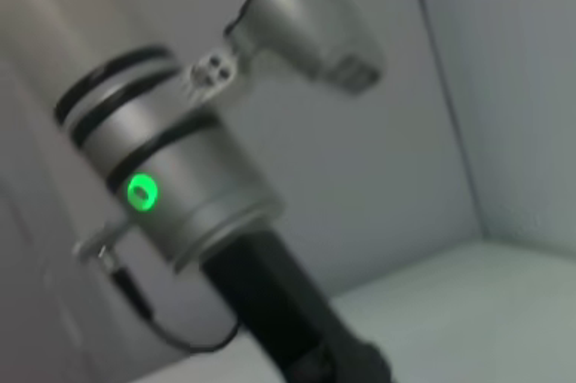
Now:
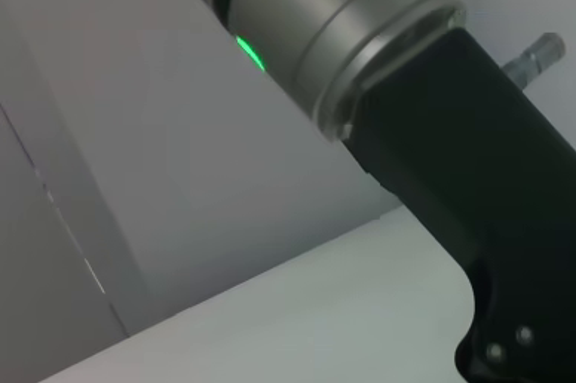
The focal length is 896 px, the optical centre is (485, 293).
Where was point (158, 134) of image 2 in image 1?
hidden
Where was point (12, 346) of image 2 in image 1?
out of view
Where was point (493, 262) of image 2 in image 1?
moved
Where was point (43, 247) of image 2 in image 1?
[21, 299]
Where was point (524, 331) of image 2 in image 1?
moved
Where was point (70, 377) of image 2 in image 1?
out of view
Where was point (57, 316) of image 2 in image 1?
[29, 369]
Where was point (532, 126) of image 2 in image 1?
moved
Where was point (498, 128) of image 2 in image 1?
moved
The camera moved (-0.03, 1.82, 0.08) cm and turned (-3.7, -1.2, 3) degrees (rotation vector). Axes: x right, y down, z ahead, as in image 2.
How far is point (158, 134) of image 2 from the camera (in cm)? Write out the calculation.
In image 1: hidden, so can't triangulate
Depth ≈ 87.9 cm
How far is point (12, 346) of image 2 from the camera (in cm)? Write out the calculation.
In image 1: out of view, so can't triangulate
Depth ≈ 103.5 cm
